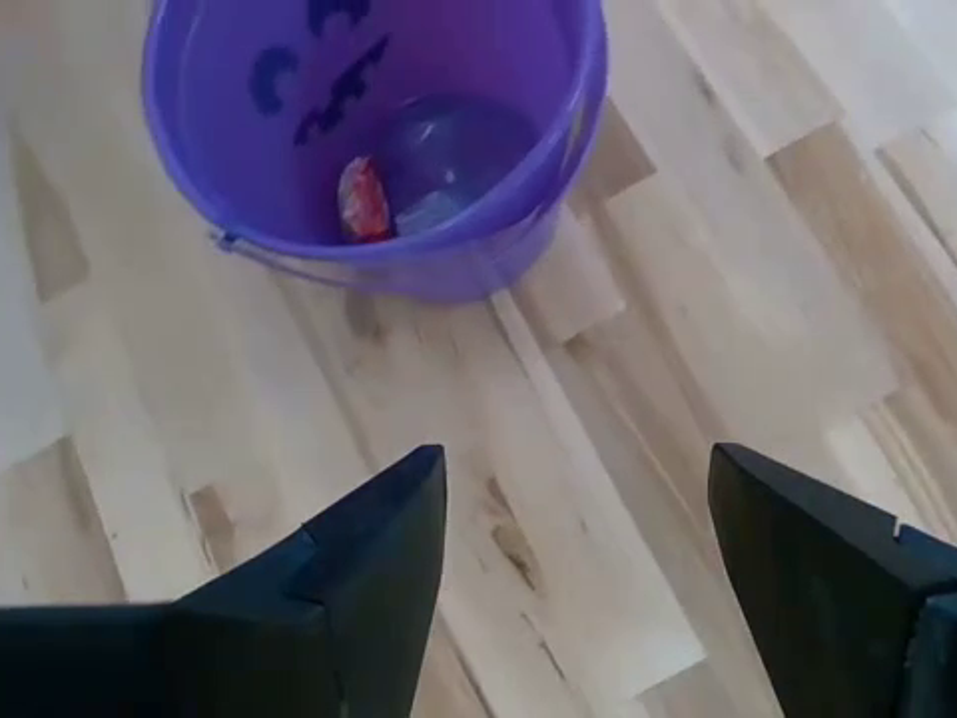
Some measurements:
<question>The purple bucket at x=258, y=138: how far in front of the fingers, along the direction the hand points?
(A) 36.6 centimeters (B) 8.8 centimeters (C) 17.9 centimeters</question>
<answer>C</answer>
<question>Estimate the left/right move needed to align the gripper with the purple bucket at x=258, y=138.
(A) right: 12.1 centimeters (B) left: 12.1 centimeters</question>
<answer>B</answer>
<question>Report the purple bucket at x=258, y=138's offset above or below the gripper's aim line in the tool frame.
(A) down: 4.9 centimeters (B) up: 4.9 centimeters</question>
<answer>B</answer>
